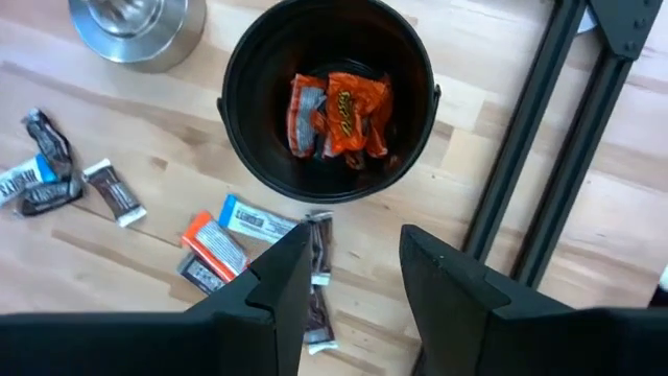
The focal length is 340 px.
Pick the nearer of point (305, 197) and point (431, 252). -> point (431, 252)
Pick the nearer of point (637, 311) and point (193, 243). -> point (637, 311)
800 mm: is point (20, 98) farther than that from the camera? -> nope
